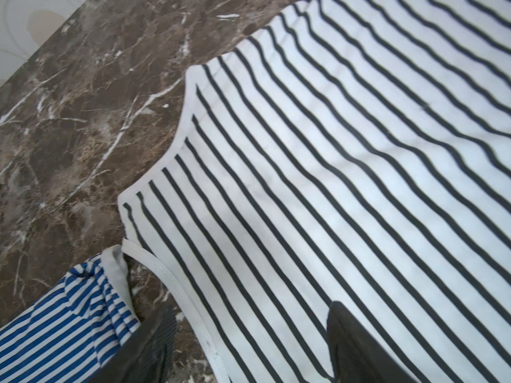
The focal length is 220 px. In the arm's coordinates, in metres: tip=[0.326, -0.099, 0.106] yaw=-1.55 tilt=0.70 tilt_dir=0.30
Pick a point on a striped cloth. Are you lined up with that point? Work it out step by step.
Striped cloth: pixel (354, 177)
Going straight down, the gripper lands at: (276, 275)
Error right in the picture: about 0.070 m
Error up in the picture: about 0.078 m
Picture right, in the arm's axes = (cos(yaw), sin(yaw)) = (cos(-1.55), sin(-1.55)) = (0.021, -1.000)
Picture up, in the arm's axes = (-sin(yaw), cos(yaw)) = (1.000, 0.021)
Move = error right * picture right + error up * picture up = 0.070 * (0.021, -1.000) + 0.078 * (1.000, 0.021) = (0.079, -0.068) m
Goal = tip + move = (0.326, -0.099) + (0.079, -0.068) = (0.405, -0.167) m
Length of the move = sqrt(0.079^2 + (-0.068)^2) = 0.104 m
Lined up (within 0.02 m)? 0.104 >= 0.02, so no
